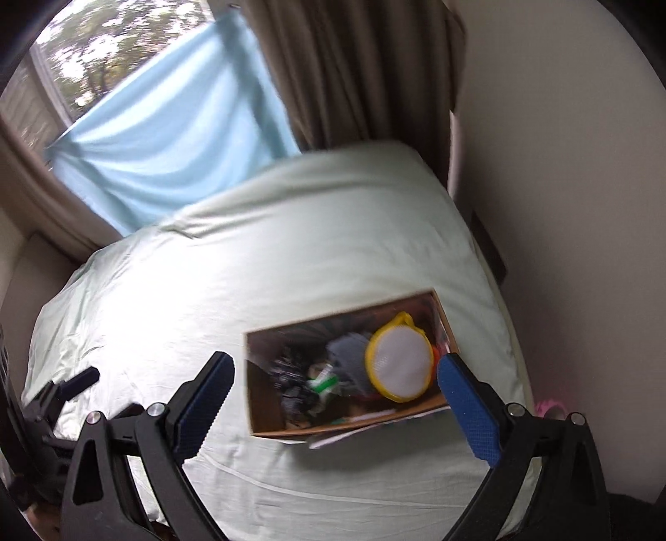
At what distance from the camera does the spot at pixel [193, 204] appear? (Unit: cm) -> 74.7
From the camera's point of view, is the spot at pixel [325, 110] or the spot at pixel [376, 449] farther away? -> spot at pixel [325, 110]
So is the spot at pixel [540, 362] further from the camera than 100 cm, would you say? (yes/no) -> No
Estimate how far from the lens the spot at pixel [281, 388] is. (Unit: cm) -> 35.1
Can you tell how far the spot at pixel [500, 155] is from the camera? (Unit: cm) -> 49.7
